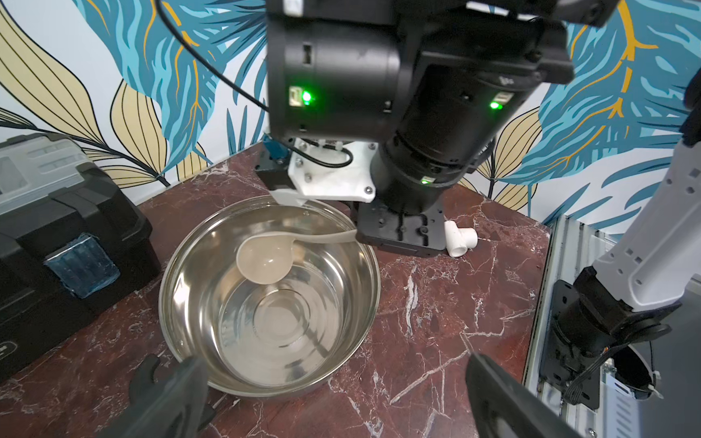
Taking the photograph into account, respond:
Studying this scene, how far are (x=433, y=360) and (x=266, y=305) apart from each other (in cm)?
26.3

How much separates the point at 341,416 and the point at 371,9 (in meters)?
0.39

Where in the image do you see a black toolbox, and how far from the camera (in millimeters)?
[32, 238], 266 millimeters

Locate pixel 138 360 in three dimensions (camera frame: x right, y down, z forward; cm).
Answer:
(-28.2, 17.7, 34.9)

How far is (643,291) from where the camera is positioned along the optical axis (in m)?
0.32

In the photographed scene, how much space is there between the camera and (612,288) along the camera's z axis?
355mm

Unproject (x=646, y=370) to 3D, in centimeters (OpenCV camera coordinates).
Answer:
(44.3, 21.2, 43.6)

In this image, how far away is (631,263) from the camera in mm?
324

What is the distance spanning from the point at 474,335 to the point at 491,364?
16.04 inches

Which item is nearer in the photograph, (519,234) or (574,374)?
(574,374)

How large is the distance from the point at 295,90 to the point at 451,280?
18.91 inches

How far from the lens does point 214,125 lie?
2.041ft

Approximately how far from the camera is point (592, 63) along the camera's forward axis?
20.17 inches

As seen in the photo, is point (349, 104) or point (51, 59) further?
point (51, 59)

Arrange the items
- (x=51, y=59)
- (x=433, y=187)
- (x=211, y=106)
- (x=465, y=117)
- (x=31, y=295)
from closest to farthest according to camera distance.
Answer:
1. (x=465, y=117)
2. (x=433, y=187)
3. (x=31, y=295)
4. (x=51, y=59)
5. (x=211, y=106)

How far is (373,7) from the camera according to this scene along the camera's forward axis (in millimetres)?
95

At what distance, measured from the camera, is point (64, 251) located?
0.29 meters

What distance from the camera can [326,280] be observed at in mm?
463
